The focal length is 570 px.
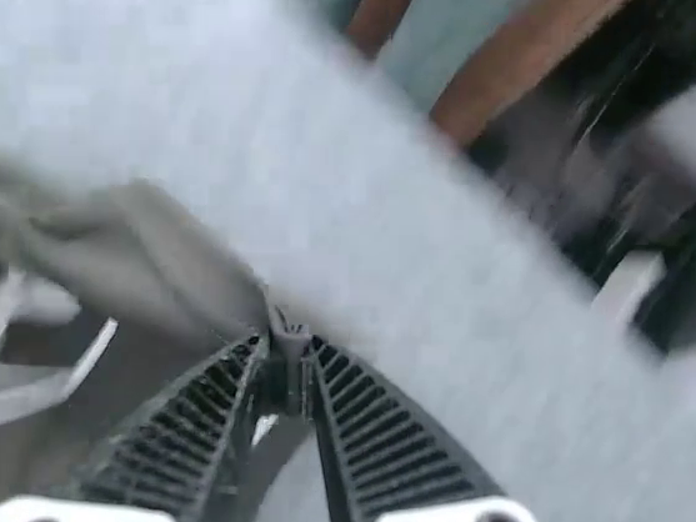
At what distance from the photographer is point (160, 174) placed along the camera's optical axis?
11.48 inches

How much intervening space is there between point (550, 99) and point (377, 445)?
5.232 feet

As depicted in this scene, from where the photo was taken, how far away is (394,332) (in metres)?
0.313

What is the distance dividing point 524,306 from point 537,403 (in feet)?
0.188

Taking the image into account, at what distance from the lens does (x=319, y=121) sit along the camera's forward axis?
1.110 ft

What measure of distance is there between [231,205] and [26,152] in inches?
3.98

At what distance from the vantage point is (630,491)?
34.0 cm

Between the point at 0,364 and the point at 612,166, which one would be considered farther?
the point at 612,166

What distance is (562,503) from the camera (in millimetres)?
320

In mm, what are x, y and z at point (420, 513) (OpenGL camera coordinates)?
(10, -34, -77)

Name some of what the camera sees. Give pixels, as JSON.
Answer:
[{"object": "pale blue-grey panel", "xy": [460, 28]}]

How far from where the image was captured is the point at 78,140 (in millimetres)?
281

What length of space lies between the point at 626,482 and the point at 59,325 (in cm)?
32.0

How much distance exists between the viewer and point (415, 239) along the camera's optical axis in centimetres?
33.8

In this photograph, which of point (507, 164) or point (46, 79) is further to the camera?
point (507, 164)

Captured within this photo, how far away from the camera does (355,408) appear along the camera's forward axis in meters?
0.102

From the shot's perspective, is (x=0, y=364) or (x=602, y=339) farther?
(x=602, y=339)

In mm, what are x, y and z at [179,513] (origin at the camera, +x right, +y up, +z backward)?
(-23, -34, -77)
